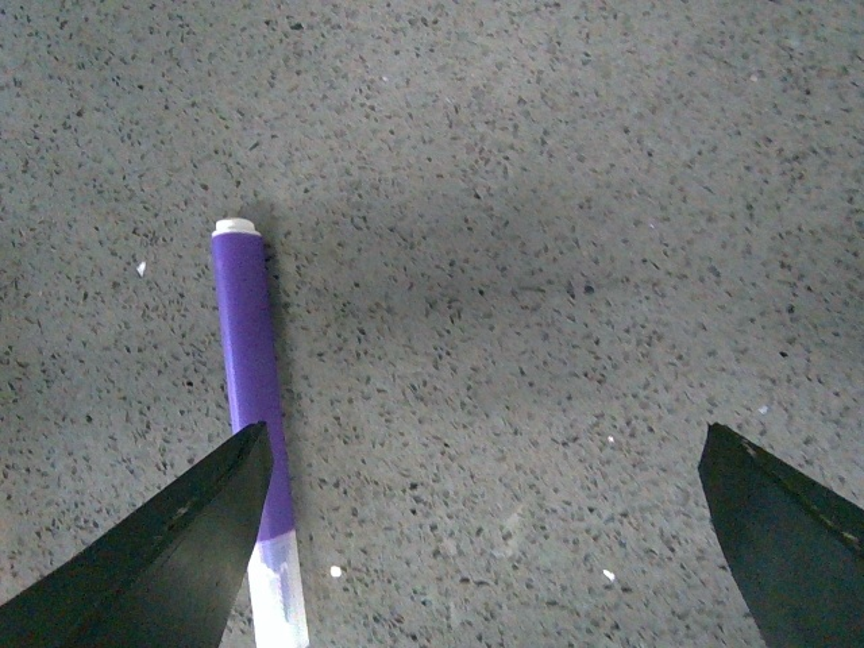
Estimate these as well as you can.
### Along the approach vector, what's the offset from the TCP to the purple pen seen at x=253, y=380? Give it in centimetres. Answer in a sentence.
Measured along the approach axis, the fingertips are short of the purple pen seen at x=253, y=380 by 5.5 cm.

### Looking at the image, does the purple pen seen at x=253, y=380 sit to the right of the end effector? (Y/N)
N

